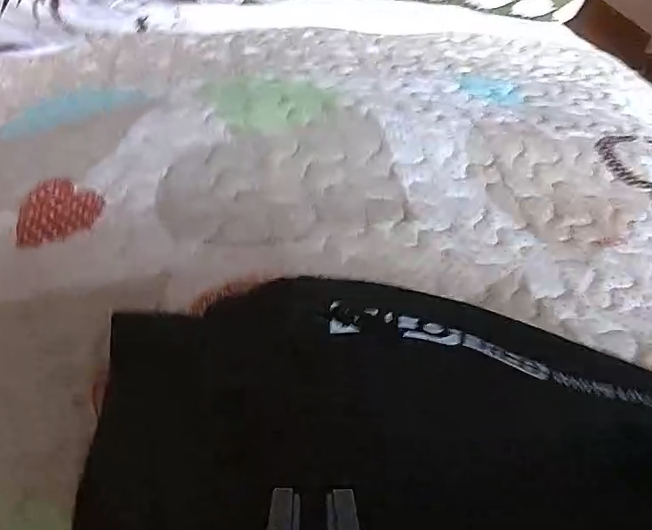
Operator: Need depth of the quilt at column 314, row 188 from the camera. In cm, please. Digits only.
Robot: 27.1
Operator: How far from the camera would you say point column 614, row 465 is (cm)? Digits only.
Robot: 17.1
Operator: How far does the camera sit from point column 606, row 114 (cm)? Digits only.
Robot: 37.5
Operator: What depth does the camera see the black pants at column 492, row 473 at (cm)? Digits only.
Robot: 16.4
